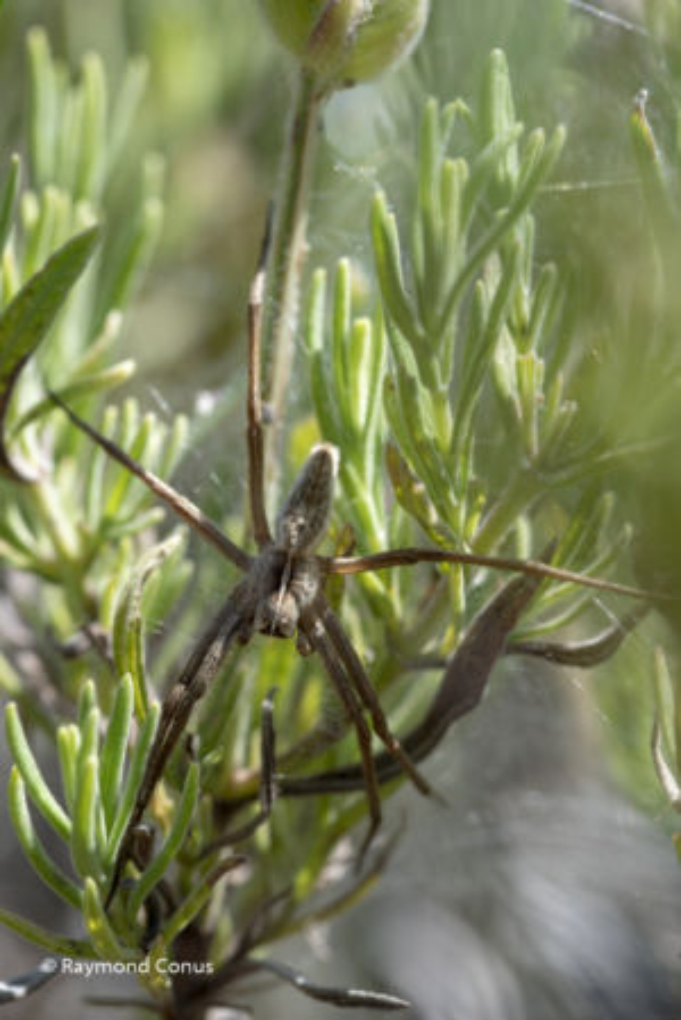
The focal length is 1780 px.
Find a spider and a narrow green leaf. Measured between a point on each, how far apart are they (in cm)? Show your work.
Spider: pixel (291, 598), depth ≈ 13.1 cm
Narrow green leaf: pixel (135, 621), depth ≈ 13.6 cm
Gap across the image ≈ 1.2 cm
Depth gap = 13.6 - 13.1 = 0.5 cm
Straight-line distance = √(gap across the image² + depth gap²) = √(1.2² + 0.5²) = 1.3 cm
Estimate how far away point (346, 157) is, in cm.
16.1
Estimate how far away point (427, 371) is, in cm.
13.7
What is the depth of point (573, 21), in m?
0.143
